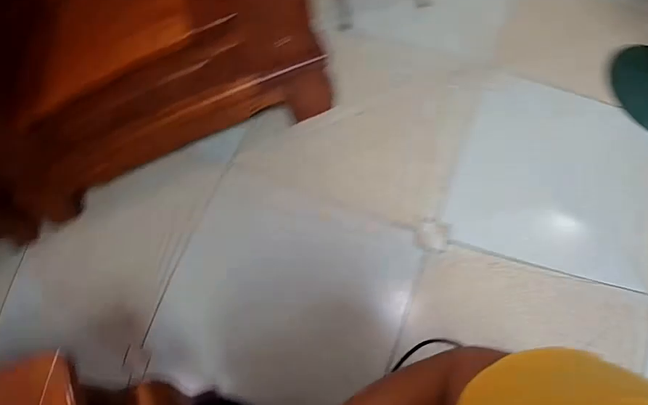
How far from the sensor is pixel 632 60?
113.4cm

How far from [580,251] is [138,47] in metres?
1.14

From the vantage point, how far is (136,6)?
2.894ft

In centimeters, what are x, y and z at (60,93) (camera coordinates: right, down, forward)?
(-67.3, -23.3, 94.4)

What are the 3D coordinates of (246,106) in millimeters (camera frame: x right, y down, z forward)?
(-206, -237, 1122)

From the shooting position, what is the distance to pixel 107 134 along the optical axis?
102.5 centimetres

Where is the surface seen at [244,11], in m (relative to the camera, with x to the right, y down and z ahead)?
(-0.185, -0.383, 0.871)

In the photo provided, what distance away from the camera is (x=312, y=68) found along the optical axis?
3.557 ft

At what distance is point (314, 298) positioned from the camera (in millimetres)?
983

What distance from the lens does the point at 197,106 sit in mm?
1047

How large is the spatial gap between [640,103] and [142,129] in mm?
1428

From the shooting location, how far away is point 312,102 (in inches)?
46.04

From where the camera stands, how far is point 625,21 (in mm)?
1203

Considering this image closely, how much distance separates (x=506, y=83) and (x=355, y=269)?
67.5cm

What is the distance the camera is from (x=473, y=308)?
3.018ft
